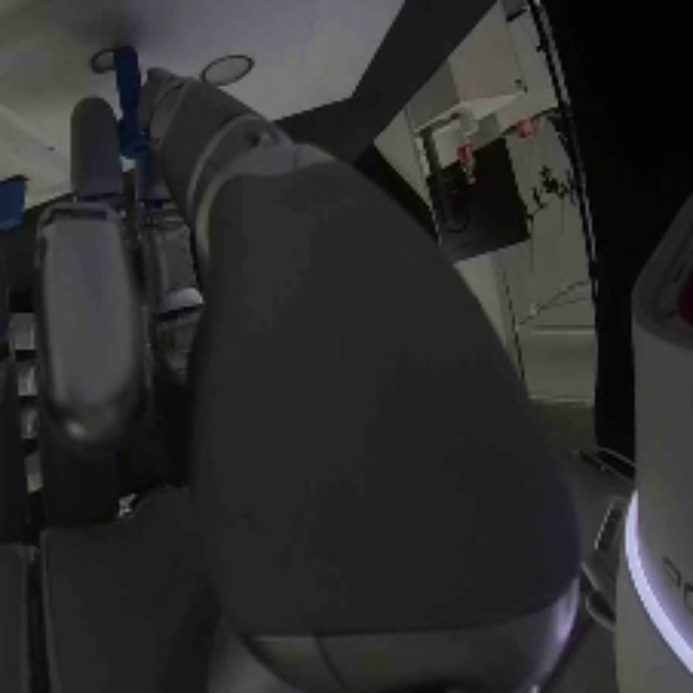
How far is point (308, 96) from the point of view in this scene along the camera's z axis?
0.22m

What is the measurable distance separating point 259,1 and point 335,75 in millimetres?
111

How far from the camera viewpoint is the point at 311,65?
0.18 m

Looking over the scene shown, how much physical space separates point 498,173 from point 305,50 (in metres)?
1.67

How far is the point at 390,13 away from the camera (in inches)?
6.31

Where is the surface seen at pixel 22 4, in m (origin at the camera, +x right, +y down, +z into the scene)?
(-0.079, -0.066, 0.065)

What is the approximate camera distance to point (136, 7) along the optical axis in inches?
3.28

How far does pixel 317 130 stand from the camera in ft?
1.00

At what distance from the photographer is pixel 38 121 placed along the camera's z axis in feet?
0.37

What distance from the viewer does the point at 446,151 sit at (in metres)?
1.55

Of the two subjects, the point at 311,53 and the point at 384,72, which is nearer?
the point at 311,53

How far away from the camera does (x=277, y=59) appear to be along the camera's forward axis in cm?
14.7

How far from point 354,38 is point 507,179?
1668 millimetres

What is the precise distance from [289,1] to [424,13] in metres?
0.10

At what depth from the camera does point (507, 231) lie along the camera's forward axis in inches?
66.41

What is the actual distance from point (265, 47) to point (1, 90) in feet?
0.31

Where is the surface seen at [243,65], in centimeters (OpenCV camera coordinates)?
(-3.8, -8.7, 14.1)

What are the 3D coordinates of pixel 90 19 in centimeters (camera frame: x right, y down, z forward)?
(-6.6, -6.8, 7.9)

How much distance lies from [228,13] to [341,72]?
0.375ft
